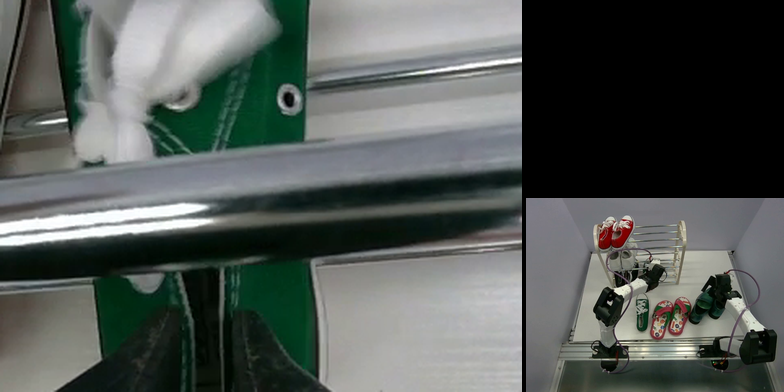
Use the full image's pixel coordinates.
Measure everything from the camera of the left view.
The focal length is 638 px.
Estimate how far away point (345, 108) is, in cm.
23.7
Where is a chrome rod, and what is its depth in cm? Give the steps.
Pixel: (436, 183)
Edges: (218, 155), (230, 260)
Size in the image = √((230 - 218)² + (260 - 155)²) = 106 px
True size ≈ 1.8 cm
Depth = focal length · true size / size in the image = 638 · 1.8 / 106 = 10.8 cm
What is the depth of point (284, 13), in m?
0.169
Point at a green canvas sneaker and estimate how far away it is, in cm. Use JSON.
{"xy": [194, 12], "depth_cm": 15.8}
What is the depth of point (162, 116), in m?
0.161
